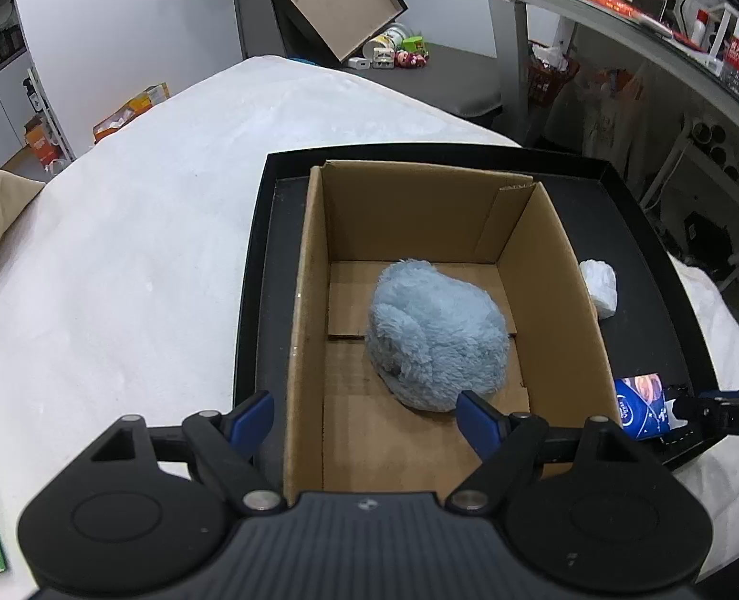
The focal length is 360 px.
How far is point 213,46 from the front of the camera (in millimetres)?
1188

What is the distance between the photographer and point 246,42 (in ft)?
4.207

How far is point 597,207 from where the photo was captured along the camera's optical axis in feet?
1.160

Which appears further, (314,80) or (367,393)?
(314,80)

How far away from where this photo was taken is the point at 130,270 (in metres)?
0.299

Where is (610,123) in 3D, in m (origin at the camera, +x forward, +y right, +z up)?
(0.521, 0.478, 0.356)

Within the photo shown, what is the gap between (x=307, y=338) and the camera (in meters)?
0.165

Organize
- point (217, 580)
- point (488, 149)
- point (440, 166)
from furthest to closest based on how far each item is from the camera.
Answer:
1. point (488, 149)
2. point (440, 166)
3. point (217, 580)

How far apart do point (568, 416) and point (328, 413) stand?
14.9cm

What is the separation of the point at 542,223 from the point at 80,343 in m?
0.400

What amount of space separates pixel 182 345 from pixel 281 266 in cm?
10.7

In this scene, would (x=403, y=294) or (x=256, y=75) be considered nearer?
(x=403, y=294)

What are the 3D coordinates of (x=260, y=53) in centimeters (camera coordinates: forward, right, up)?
(129.4, -49.8, 114.2)

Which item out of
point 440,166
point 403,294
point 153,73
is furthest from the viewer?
point 153,73

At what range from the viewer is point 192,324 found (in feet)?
0.872

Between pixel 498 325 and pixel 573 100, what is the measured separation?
774 mm

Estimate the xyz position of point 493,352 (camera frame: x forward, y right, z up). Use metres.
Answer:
(0.179, 0.066, -0.028)

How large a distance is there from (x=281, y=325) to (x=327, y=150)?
0.627 feet

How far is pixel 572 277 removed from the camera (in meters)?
0.182

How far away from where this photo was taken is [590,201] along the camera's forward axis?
0.358 metres

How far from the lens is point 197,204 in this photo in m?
0.347

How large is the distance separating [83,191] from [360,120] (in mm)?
424

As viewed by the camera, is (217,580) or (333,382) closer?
(217,580)
